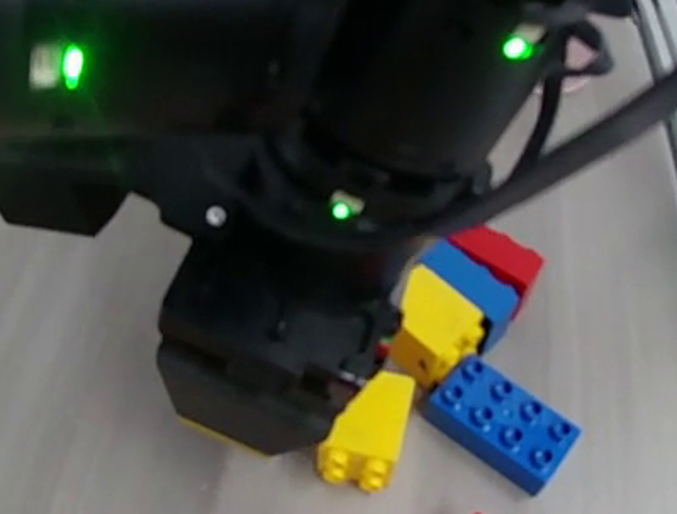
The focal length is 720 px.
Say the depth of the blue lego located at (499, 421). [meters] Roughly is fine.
0.29 m, roughly.
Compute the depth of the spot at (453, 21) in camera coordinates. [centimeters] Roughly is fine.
Roughly 13 cm.
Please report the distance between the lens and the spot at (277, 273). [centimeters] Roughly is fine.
It's 19 cm away.
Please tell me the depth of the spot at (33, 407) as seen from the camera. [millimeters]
I'd estimate 304 mm.
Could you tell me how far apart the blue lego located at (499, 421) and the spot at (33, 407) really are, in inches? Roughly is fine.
Estimated: 8 in.
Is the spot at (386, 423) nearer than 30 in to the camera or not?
yes
